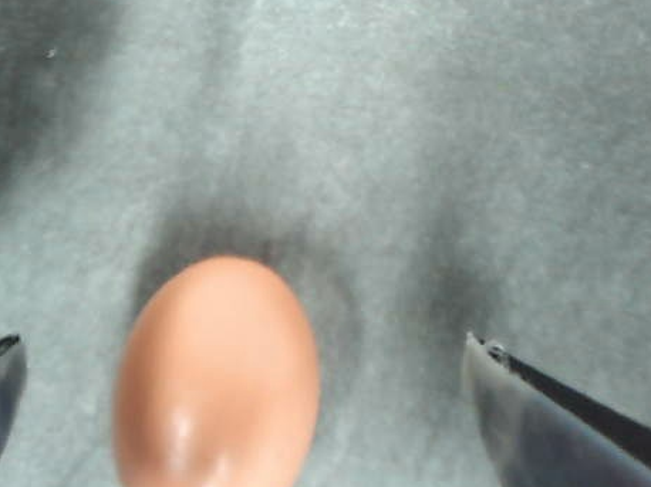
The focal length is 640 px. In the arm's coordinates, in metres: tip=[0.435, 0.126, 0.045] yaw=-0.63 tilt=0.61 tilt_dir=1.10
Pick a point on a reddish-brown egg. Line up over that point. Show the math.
Reddish-brown egg: pixel (218, 402)
Going straight down, the gripper lands at: (258, 353)
Offset right in the image ≈ -0.007 m
Offset up in the image ≈ -0.010 m
Image right, in the arm's axes = (cos(yaw), sin(yaw)) = (cos(-0.63), sin(-0.63)) = (0.808, -0.589)
Image up, in the arm's axes = (-sin(yaw), cos(yaw)) = (0.589, 0.808)
Move = offset right × image right + offset up × image up = -0.007 × (0.808, -0.589) + (-0.010) × (0.589, 0.808) = (-0.012, -0.004) m
Target = tip + move = (0.435, 0.126) + (-0.012, -0.004) = (0.423, 0.122) m
Distance to move = √((-0.012)² + (-0.004)²) = 0.013 m
Already lined up (within 0.02 m)? 0.013 < 0.02, so yes
